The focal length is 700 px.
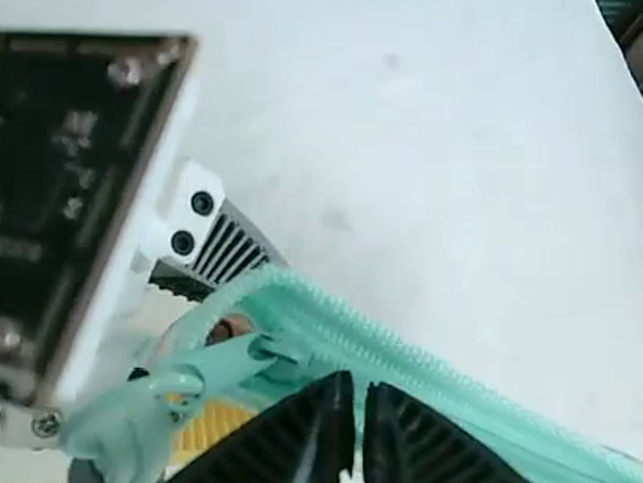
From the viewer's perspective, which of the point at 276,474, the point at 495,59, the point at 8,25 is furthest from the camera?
the point at 495,59

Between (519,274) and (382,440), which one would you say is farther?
(519,274)

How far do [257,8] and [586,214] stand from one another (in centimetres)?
24.9

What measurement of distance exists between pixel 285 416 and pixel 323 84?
1.105ft

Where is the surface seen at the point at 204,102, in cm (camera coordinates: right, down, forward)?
(-6.3, -7.6, 40.0)

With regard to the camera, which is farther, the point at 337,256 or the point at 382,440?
the point at 337,256

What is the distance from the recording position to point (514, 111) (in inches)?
19.06

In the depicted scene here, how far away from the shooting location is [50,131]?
0.442 ft

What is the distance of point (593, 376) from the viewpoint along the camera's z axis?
410 millimetres

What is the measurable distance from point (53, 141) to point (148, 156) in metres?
0.018

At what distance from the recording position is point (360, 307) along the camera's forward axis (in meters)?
0.376

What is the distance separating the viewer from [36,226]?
5.09 inches

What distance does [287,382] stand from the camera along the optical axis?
16.3 centimetres

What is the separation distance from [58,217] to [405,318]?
0.275 m

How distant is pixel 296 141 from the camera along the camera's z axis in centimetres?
41.0

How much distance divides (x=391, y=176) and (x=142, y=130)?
0.988 feet

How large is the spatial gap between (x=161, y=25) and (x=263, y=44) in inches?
2.29

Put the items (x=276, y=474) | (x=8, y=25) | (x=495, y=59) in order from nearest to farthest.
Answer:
(x=276, y=474) → (x=8, y=25) → (x=495, y=59)

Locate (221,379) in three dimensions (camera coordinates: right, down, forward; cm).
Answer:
(-2.2, 3.0, 15.4)

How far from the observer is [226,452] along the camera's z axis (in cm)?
11.2

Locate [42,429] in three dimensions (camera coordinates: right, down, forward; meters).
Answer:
(-0.055, 0.038, 0.145)

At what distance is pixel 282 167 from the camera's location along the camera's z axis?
0.399 metres
